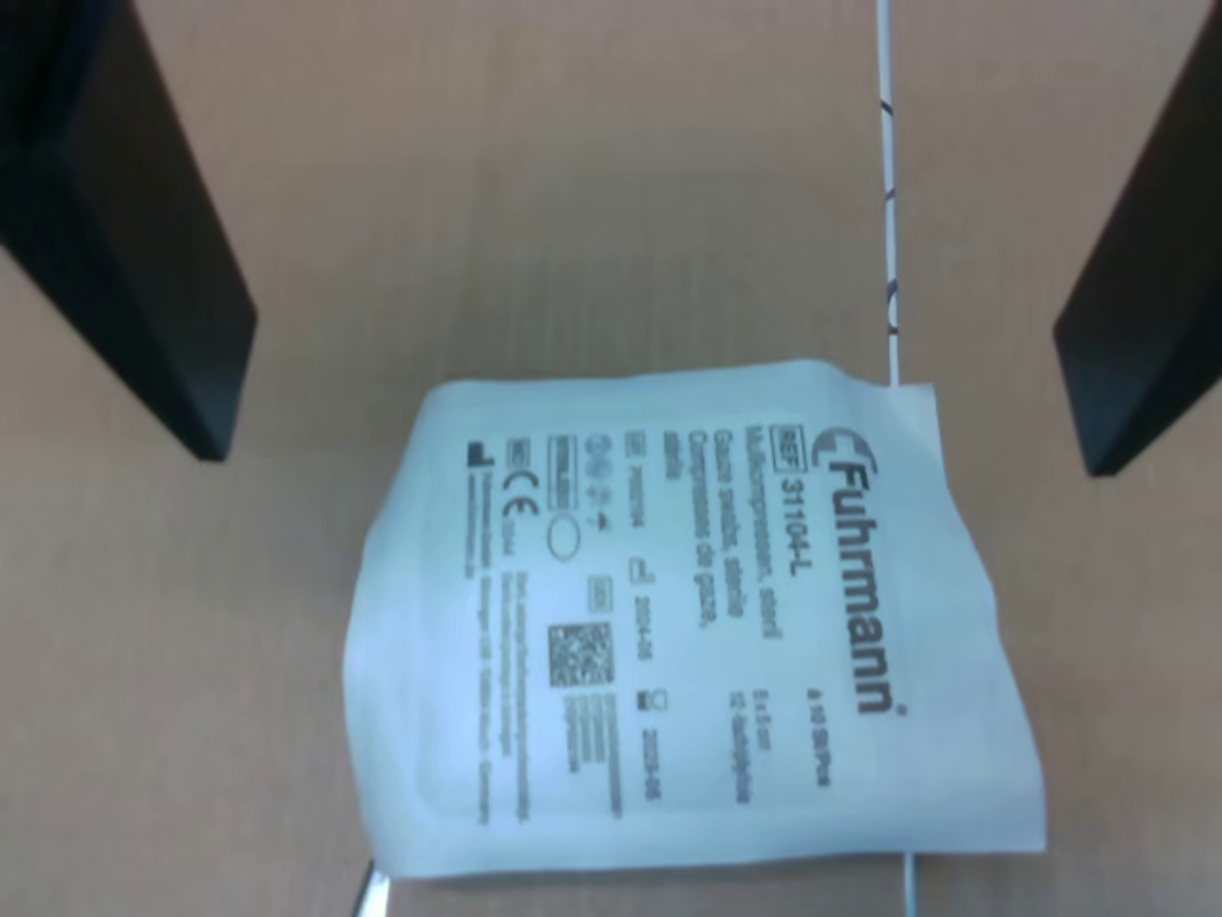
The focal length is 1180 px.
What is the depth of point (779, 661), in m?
0.154
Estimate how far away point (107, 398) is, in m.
0.209
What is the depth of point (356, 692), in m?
0.156
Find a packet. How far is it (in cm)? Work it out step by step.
Location: (697, 619)
Edges: (346, 641), (995, 602)
Size in pixels = √((995 - 346)² + (641 - 602)²) = 650 px
Real size ≈ 8.8 cm
Distance = focal length · real size / size in pixels = 1180 · 8.8 / 650 = 16.0 cm
